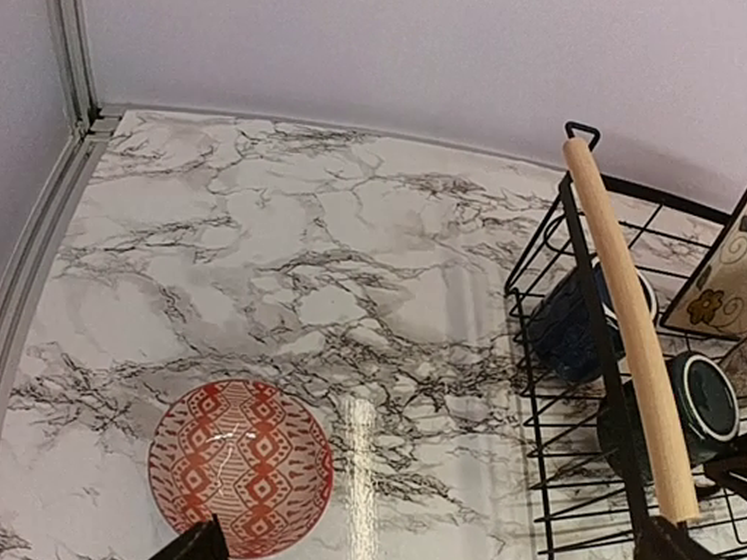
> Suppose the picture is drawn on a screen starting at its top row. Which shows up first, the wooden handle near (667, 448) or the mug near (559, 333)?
the mug
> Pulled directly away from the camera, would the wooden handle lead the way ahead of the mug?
no
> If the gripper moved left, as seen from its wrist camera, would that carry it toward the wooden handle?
no
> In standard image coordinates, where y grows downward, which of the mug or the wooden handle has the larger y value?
the wooden handle
